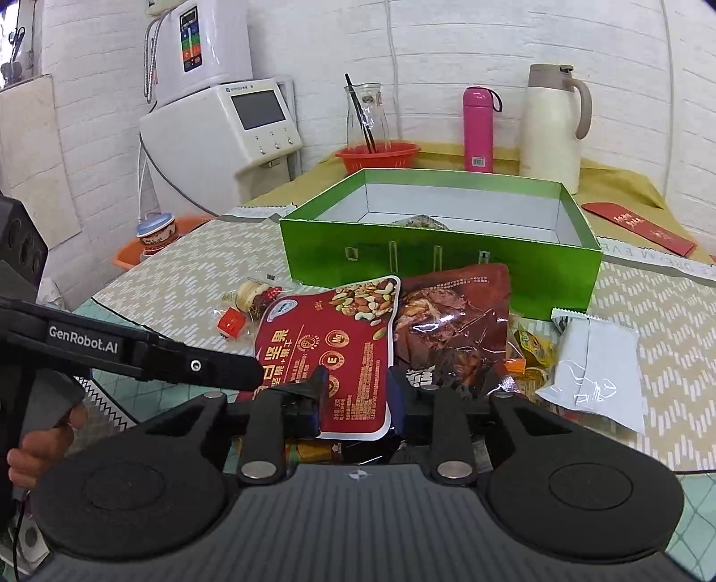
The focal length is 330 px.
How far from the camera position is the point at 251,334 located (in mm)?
268

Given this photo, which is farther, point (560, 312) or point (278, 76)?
point (278, 76)

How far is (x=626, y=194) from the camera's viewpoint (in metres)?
0.524

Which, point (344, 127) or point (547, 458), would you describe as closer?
point (547, 458)

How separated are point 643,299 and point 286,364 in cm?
33.5

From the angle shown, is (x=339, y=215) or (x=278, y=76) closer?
(x=339, y=215)

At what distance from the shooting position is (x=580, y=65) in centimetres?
46.3

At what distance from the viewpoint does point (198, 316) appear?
0.304m

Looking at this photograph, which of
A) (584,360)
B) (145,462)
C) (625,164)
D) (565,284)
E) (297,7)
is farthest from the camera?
(297,7)

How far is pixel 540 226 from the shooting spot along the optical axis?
15.37 inches

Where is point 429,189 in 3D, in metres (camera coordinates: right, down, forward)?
(0.095, -0.138, 0.429)

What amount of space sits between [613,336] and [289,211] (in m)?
0.485

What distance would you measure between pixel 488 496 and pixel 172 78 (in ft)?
3.323

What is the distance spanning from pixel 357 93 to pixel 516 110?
0.343m

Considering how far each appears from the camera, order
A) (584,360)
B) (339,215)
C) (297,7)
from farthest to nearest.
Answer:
(297,7) > (339,215) > (584,360)

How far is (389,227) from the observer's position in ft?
0.845

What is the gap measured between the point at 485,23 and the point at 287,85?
1.753 feet

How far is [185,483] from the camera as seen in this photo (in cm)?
4.7

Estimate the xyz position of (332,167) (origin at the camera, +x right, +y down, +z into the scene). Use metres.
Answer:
(-0.065, -0.315, 0.809)

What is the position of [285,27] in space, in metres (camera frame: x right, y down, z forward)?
(-0.197, -0.713, 0.682)

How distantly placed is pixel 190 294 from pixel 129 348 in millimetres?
260

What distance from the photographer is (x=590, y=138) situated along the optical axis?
21.17 inches

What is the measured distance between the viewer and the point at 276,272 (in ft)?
1.180
